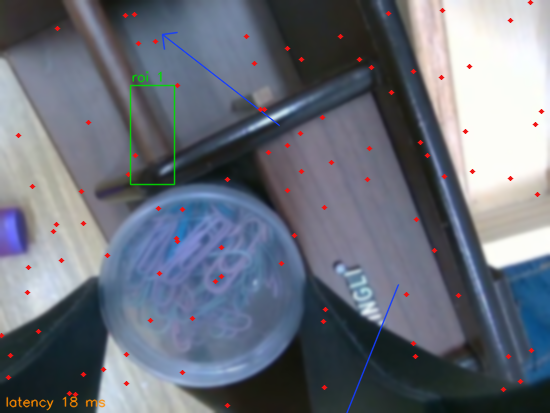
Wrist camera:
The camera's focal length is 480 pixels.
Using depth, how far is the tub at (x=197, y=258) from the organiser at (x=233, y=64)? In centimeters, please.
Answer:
about 7.6 centimeters
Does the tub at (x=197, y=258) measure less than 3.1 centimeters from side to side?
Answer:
no
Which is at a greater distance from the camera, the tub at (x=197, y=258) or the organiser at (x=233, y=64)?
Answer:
the organiser
